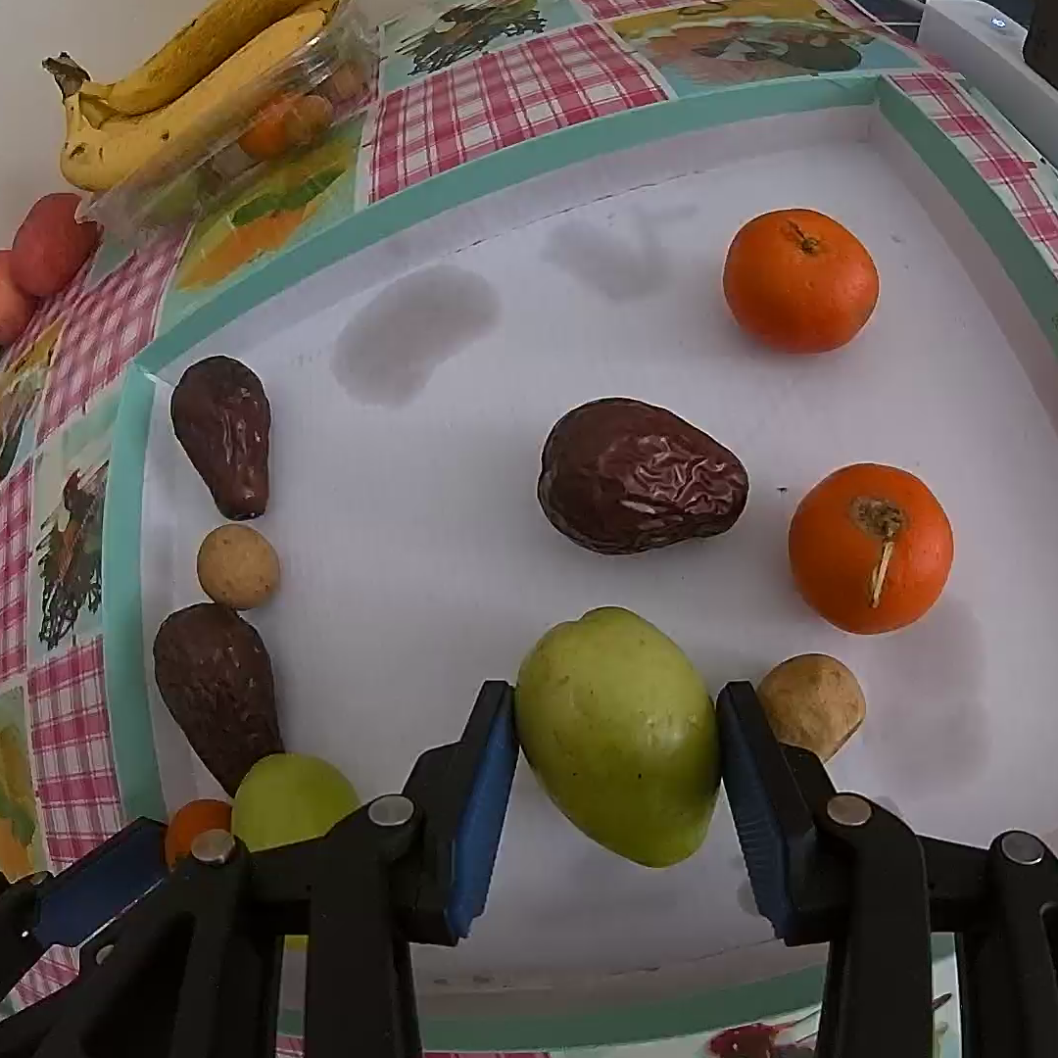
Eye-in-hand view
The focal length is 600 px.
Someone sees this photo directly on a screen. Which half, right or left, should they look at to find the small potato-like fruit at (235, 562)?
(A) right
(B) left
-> B
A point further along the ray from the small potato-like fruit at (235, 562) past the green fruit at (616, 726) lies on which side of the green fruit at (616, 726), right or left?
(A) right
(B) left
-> A
